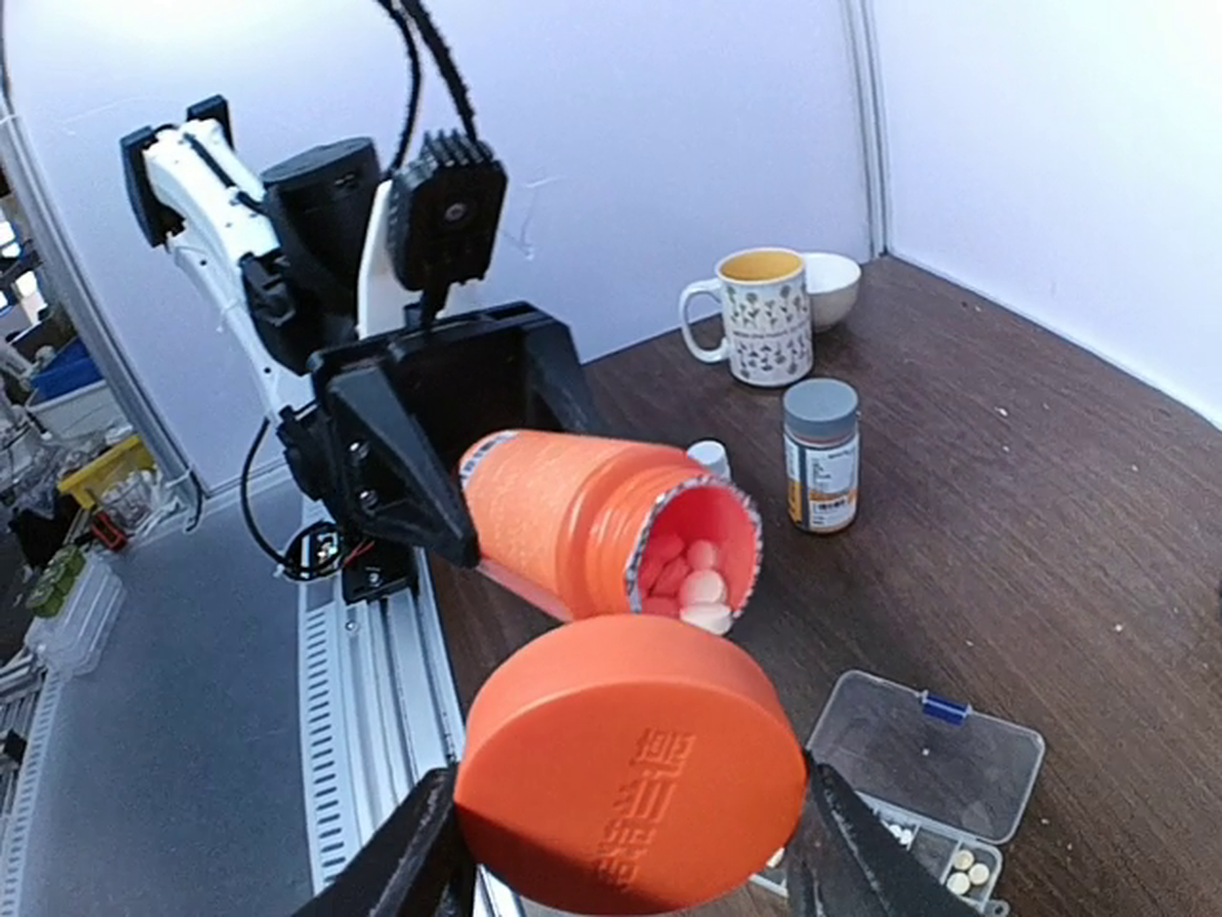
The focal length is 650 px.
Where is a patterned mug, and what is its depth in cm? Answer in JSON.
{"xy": [766, 344], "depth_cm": 60.5}
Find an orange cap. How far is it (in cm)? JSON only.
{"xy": [634, 772], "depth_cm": 7.8}
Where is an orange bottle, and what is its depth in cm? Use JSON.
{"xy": [569, 507], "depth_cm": 14.8}
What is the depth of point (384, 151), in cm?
61.1
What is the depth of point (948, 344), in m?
0.64
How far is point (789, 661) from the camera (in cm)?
39.3
